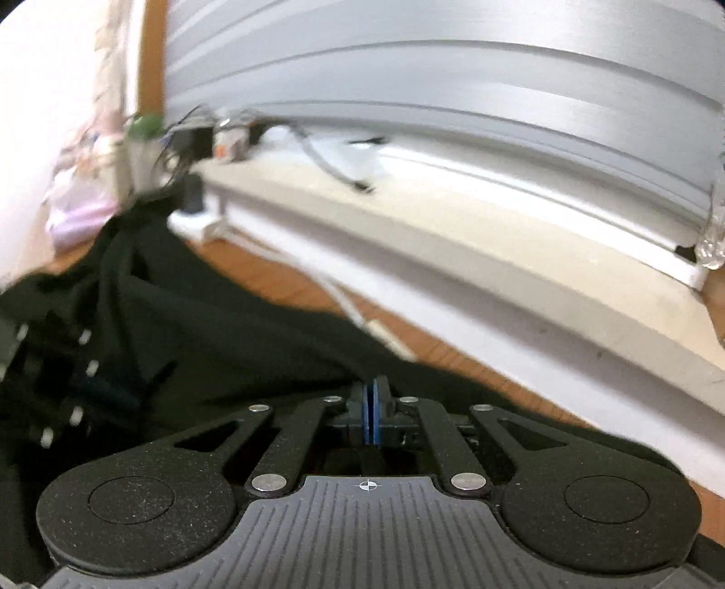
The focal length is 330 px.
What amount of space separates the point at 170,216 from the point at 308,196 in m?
0.341

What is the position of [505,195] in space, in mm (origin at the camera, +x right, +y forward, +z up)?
(134, 308, 106)

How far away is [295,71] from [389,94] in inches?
7.52

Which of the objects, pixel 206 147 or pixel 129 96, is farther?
pixel 129 96

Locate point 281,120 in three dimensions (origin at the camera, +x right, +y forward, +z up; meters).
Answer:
(-0.139, 0.463, 0.284)

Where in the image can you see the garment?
(227, 326)

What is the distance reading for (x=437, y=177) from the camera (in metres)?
0.355

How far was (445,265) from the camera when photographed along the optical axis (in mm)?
228

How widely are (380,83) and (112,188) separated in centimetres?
70.9

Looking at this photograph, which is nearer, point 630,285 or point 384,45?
point 630,285

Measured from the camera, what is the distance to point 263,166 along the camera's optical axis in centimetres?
40.8

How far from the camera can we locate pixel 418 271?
0.300 meters

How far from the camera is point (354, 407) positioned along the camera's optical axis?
0.329ft

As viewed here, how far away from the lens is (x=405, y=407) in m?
0.098

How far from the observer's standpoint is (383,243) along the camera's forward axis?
26.1 cm

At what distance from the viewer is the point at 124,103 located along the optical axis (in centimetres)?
100.9

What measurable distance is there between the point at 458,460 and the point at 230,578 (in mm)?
49

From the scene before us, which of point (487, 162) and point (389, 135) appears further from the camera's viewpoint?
point (389, 135)
